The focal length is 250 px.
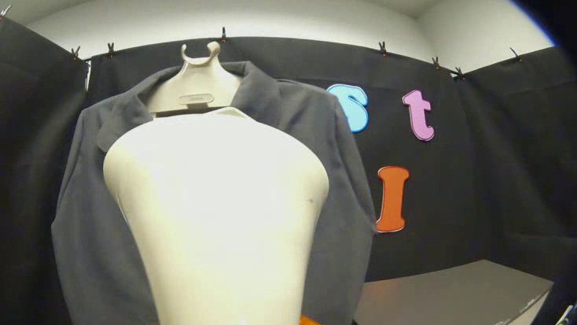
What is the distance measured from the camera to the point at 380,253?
1.064 m

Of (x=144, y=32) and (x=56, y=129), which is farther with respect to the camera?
(x=144, y=32)

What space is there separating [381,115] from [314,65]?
16.30 inches

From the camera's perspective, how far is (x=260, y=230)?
83 millimetres

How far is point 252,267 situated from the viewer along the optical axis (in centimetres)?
7.6

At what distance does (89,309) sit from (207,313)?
314 millimetres

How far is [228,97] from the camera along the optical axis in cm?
34.1

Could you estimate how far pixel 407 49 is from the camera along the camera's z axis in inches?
51.82

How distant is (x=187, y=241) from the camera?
0.242ft

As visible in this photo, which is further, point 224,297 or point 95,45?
point 95,45

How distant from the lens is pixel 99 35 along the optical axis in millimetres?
1090

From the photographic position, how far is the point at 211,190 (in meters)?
0.083

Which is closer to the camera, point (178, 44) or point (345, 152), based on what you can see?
point (345, 152)

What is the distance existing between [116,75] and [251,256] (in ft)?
4.468

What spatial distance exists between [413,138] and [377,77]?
0.388 metres

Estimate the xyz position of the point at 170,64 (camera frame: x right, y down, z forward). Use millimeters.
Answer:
(-533, -575, 1050)

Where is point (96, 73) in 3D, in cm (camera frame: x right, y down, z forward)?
(-95.7, -60.3, 97.5)

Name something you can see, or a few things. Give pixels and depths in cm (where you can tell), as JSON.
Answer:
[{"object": "dark grey jacket", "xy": [93, 226], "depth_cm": 24.2}, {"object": "grey cabinet", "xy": [446, 312]}, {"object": "cream garment steamer", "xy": [218, 226], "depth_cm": 7.8}]
